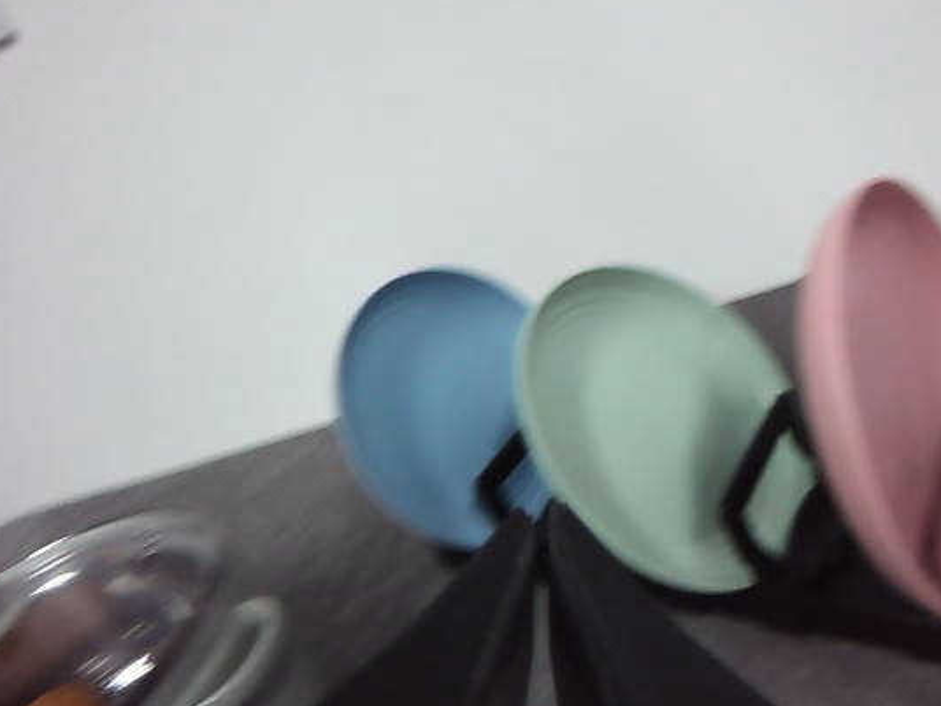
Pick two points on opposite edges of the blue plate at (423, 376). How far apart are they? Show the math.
Actual span ~ 18.1 cm
Edge pixels: (417, 530), (437, 271)
Span in the image = sqrt((437 - 417)**2 + (530 - 271)**2) = 260 px
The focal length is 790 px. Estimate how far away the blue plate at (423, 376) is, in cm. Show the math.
Depth = focal length * actual span / span in the image = 790 * 18.1 / 260 = 55.0 cm
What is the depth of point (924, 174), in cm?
69.8
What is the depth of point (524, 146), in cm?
72.5
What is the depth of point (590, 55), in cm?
68.6
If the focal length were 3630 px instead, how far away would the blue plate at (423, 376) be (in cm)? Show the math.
Depth = focal length * actual span / span in the image = 3630 * 18.1 / 260 = 252.7 cm
